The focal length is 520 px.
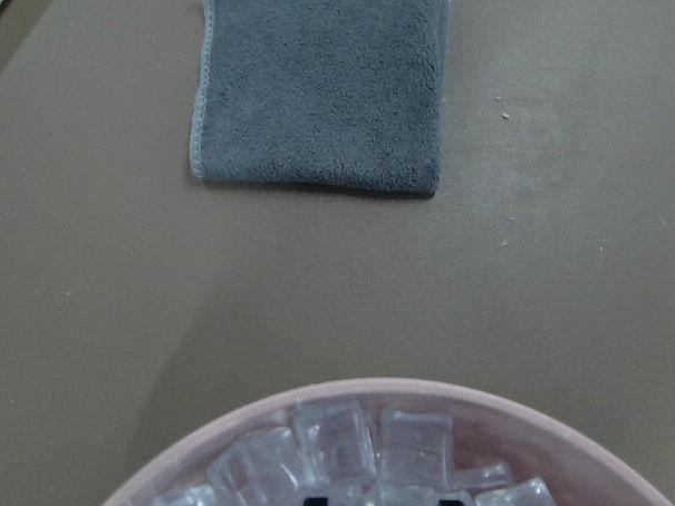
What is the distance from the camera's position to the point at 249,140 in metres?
0.251

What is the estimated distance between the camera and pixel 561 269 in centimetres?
24.8

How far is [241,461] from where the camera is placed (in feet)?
0.557

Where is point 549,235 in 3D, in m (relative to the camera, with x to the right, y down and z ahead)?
(0.104, -0.008, 0.252)

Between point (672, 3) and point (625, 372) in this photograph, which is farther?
point (672, 3)

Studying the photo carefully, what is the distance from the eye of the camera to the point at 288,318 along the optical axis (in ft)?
0.798

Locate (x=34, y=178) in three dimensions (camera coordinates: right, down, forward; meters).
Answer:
(-0.154, -0.038, 0.261)

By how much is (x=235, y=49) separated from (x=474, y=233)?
0.509ft

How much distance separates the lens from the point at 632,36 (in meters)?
0.278

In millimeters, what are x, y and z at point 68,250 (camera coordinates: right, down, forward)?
(-131, -1, 252)

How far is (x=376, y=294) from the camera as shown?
245 millimetres

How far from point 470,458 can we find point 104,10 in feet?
0.954

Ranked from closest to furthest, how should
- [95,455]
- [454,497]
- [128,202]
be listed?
1. [454,497]
2. [95,455]
3. [128,202]

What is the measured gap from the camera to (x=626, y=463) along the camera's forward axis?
22.5cm

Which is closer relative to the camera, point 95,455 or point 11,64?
point 95,455

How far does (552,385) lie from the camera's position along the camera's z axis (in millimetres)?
235

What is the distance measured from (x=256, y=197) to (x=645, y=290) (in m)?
0.193

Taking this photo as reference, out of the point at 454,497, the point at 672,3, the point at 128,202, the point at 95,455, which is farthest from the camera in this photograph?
the point at 672,3

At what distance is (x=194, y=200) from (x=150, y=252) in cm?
3.3

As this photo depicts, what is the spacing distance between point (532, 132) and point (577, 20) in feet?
0.244

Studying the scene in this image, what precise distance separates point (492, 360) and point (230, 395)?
12.1 centimetres

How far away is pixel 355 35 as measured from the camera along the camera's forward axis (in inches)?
10.58

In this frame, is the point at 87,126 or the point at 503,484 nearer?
the point at 503,484
